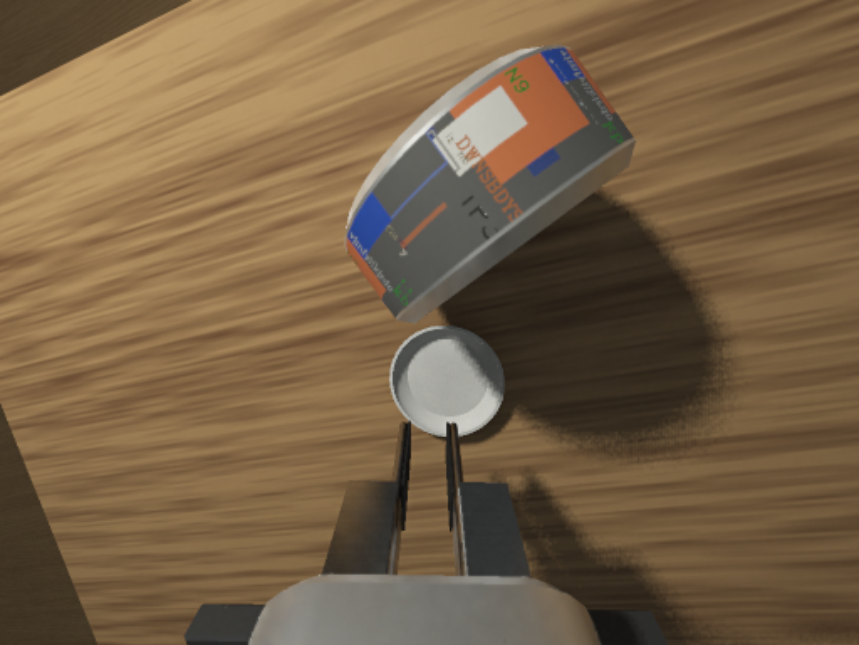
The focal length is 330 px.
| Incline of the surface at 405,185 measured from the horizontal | 15 degrees |
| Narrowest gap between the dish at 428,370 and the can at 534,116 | 16mm |
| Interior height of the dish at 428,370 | 6mm |
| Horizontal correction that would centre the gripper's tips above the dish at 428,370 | 10mm |
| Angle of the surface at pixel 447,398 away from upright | 90 degrees |
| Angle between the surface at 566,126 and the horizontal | 29 degrees |
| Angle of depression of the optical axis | 76 degrees |
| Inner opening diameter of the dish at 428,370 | 52mm |
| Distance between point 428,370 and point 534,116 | 118mm |
